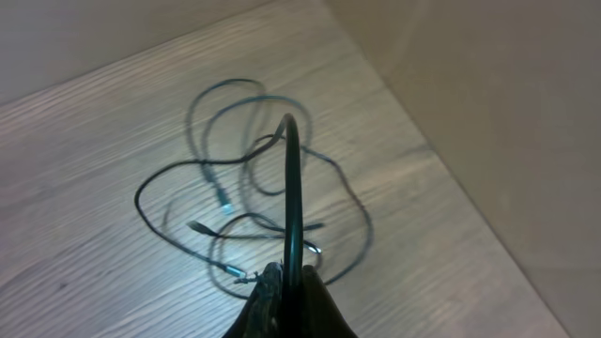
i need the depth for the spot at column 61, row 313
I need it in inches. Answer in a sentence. The spot at column 61, row 313 lies at roughly 15.6 in from the camera.
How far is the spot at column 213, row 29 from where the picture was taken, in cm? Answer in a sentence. From where the picture was taken, the spot at column 213, row 29 is about 55.0 cm away.
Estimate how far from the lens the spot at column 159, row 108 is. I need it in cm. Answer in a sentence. In this image, the depth of the spot at column 159, row 108 is roughly 49.5 cm.
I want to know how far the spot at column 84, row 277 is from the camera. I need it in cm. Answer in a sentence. Along the camera's viewing axis, the spot at column 84, row 277 is 41.1 cm out.
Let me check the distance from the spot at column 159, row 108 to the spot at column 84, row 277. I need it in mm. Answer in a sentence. Measured in 3D, the distance from the spot at column 159, row 108 to the spot at column 84, row 277 is 268 mm.
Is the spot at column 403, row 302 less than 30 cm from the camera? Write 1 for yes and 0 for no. 0
